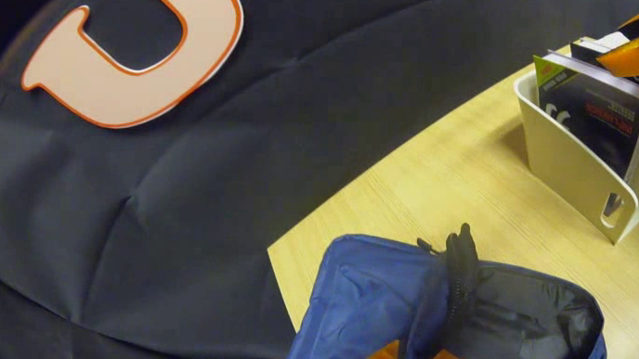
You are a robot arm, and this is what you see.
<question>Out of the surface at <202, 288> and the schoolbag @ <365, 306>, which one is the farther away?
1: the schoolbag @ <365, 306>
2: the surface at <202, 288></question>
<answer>2</answer>
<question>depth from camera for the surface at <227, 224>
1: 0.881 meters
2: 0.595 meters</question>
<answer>2</answer>
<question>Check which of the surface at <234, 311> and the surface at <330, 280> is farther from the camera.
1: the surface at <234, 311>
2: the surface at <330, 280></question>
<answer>1</answer>
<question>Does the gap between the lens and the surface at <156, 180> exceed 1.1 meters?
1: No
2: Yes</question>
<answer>1</answer>
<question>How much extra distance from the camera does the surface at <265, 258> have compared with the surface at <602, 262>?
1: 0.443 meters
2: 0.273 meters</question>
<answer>1</answer>
